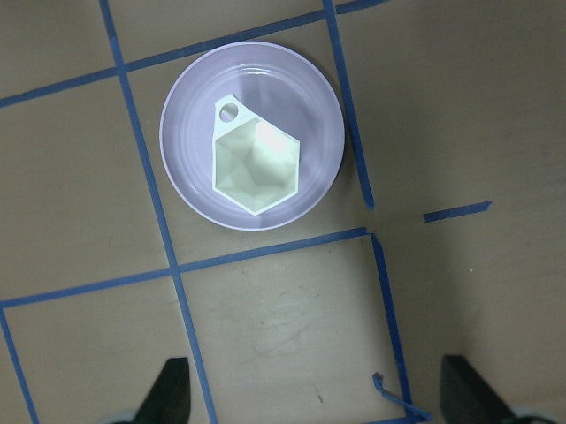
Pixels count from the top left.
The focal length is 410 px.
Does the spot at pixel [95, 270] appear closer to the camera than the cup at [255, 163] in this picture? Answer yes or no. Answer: No
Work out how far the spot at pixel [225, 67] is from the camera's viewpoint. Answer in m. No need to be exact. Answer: About 0.44 m
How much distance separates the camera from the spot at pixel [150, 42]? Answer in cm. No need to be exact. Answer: About 45 cm
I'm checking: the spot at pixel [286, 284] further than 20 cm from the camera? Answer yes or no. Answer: Yes
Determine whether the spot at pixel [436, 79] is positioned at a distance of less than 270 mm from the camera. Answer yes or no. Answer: No
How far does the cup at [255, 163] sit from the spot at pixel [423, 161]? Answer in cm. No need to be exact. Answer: About 18 cm
